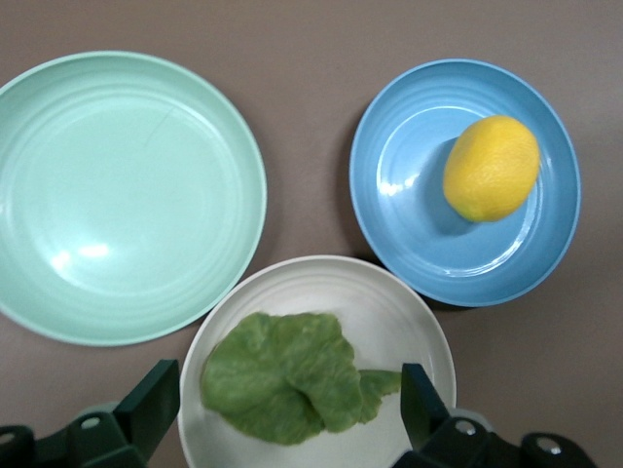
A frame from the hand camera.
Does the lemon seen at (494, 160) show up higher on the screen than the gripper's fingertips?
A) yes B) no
A) yes
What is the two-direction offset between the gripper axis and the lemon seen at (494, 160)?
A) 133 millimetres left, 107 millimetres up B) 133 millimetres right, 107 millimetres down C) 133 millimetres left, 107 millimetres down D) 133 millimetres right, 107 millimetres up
D) 133 millimetres right, 107 millimetres up
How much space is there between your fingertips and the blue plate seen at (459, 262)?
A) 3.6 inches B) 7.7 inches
B) 7.7 inches
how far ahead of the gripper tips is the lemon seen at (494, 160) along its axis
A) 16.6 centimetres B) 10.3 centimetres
B) 10.3 centimetres
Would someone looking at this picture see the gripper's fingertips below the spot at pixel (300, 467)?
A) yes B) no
B) no
